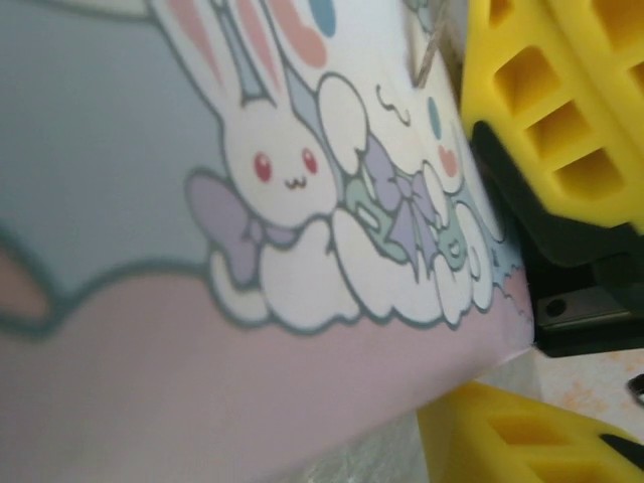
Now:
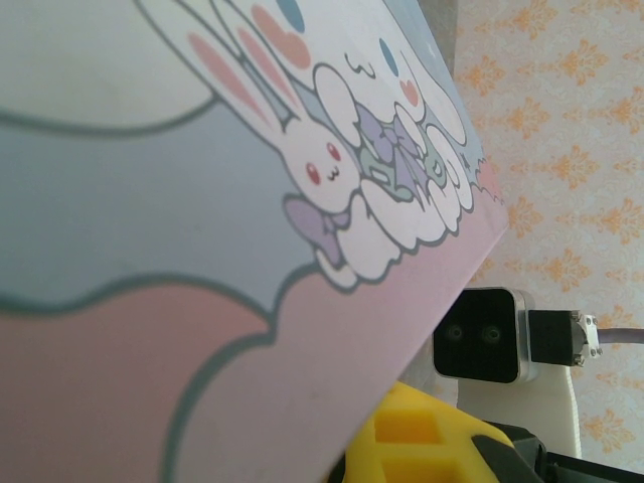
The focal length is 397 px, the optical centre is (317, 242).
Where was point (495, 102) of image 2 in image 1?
hidden
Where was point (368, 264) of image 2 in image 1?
moved
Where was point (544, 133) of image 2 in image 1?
hidden
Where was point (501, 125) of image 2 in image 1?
hidden
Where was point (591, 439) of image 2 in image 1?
out of view
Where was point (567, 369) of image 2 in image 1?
out of view
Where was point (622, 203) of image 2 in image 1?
out of view
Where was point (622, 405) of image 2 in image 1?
out of view
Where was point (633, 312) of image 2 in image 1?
out of view
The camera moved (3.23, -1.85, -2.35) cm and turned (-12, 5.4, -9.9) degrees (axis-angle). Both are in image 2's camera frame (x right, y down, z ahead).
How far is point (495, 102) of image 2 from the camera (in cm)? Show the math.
Match in image 1: hidden, so can't triangulate
Depth by eye ≈ 58.9 cm
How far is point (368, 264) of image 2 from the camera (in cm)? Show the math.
Match in image 1: it moved, so can't triangulate
Depth by eye ≈ 7.2 cm
